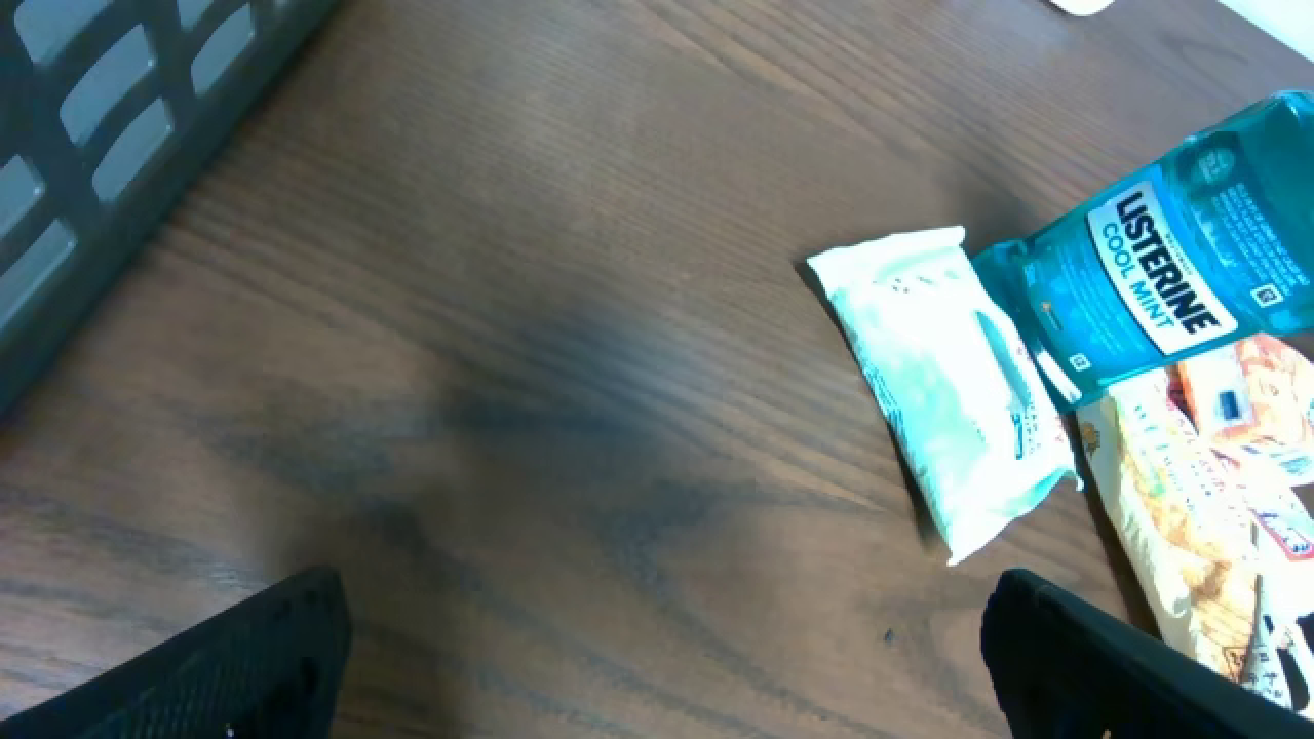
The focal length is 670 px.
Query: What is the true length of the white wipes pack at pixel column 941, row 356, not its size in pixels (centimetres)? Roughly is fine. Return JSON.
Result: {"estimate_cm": 11}
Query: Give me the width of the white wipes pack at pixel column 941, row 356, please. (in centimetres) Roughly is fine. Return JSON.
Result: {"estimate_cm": 6}
